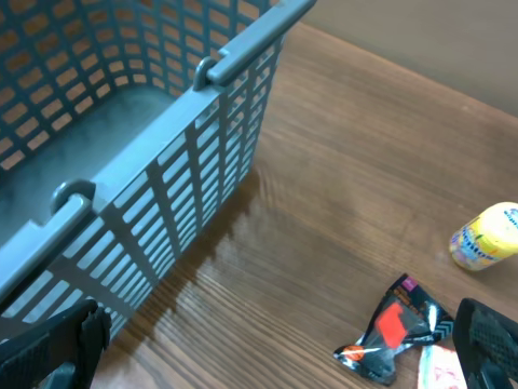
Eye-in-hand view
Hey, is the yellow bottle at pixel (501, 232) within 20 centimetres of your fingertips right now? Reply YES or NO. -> NO.
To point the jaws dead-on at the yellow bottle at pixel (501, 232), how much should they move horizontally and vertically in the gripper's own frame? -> Right by 24.6 centimetres, then down by 13.5 centimetres.
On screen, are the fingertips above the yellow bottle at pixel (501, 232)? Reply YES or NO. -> NO.
